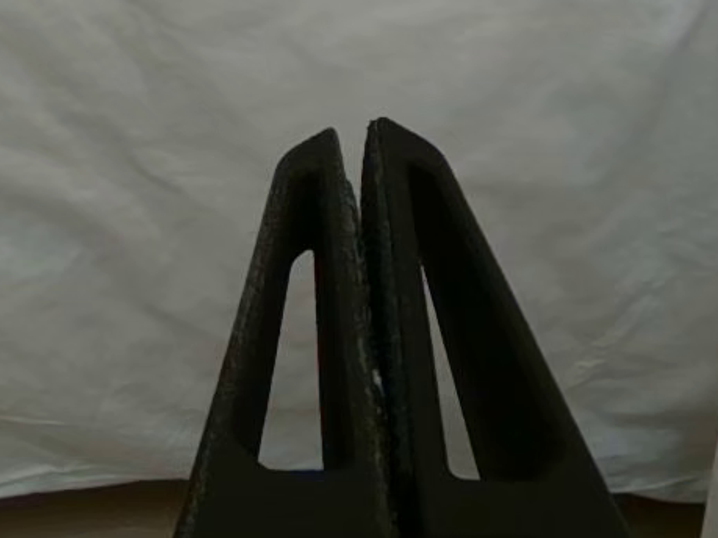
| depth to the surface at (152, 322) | 23 in. |
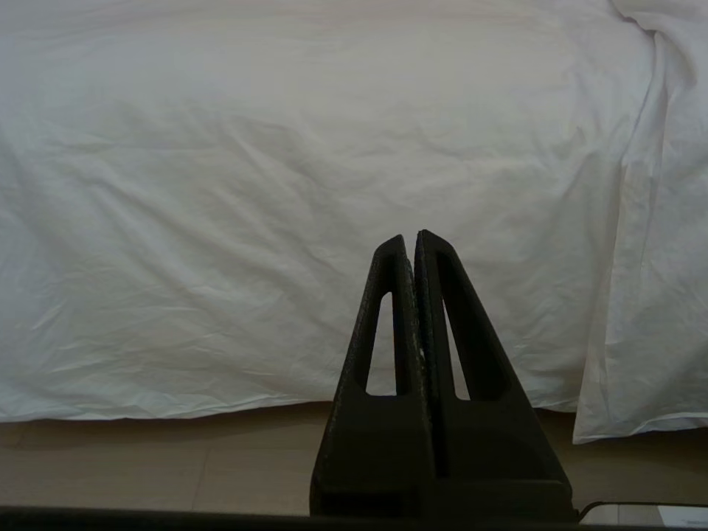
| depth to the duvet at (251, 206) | 21 in. |
